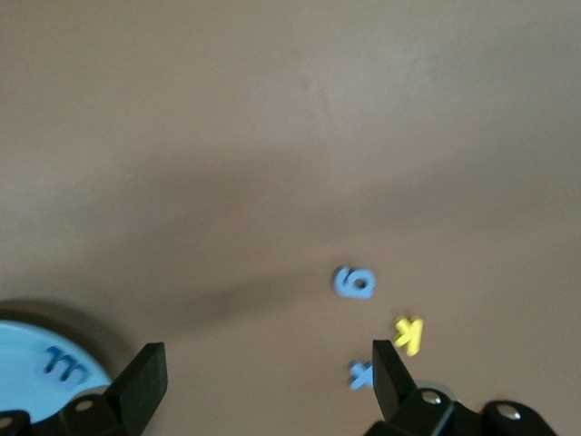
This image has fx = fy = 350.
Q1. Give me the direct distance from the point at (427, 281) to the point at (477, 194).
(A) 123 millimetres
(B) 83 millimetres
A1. (B) 83 millimetres

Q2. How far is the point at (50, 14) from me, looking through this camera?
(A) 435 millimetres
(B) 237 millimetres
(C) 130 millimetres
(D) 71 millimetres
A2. (B) 237 millimetres

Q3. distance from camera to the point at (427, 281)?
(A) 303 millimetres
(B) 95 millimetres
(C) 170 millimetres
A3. (A) 303 millimetres

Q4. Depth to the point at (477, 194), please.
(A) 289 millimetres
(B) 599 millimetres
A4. (A) 289 millimetres

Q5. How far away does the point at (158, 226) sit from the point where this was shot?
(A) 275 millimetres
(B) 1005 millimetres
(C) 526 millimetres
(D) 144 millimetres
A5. (A) 275 millimetres

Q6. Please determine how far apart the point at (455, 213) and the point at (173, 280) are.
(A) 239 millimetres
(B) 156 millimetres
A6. (A) 239 millimetres

